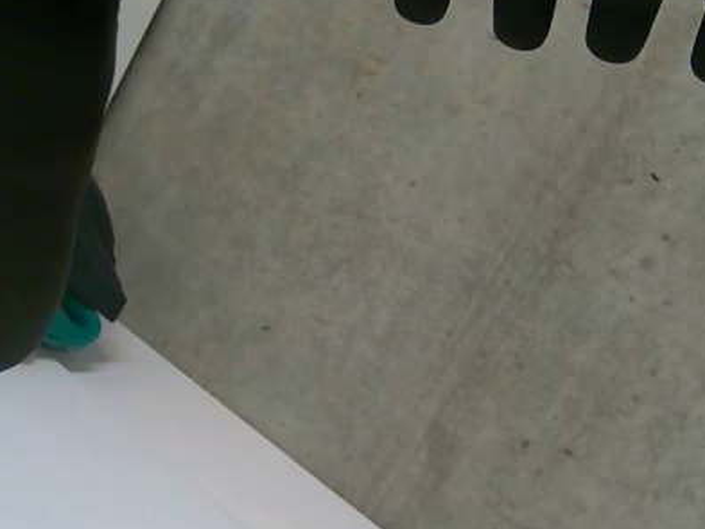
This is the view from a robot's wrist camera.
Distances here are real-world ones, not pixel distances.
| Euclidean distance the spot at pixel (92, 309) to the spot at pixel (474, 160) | 15.7 in |
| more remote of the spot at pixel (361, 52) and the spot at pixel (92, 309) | the spot at pixel (361, 52) |
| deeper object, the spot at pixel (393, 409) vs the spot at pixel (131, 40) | the spot at pixel (131, 40) |
